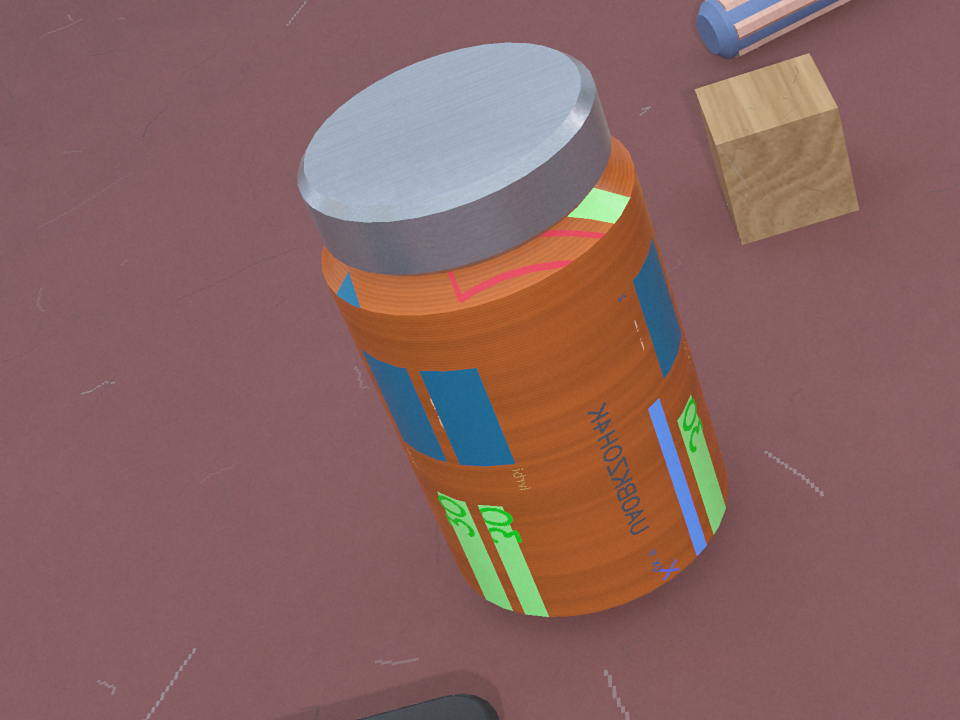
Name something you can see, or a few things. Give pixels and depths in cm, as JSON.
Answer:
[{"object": "block", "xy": [778, 148], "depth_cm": 38.6}]

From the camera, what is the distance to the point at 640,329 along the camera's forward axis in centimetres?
28.4

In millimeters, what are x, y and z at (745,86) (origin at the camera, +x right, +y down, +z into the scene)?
(67, -69, 402)

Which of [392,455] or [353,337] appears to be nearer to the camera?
[353,337]

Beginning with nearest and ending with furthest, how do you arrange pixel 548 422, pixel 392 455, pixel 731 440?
pixel 548 422
pixel 731 440
pixel 392 455

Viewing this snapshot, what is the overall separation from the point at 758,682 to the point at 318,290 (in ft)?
0.659

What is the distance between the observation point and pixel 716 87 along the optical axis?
0.406 m

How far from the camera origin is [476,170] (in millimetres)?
261

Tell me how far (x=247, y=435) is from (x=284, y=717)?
0.326 feet

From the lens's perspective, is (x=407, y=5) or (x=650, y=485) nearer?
(x=650, y=485)

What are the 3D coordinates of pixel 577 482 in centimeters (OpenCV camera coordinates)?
(1.8, 2.3, 29.1)

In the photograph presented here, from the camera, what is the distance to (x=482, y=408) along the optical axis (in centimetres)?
28.0

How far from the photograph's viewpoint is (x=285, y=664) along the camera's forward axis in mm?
336

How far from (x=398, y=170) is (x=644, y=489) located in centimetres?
7.8

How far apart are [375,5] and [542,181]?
35.4 centimetres

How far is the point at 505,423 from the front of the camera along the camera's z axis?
282 mm

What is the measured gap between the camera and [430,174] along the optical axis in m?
0.264

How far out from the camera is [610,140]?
28.0cm
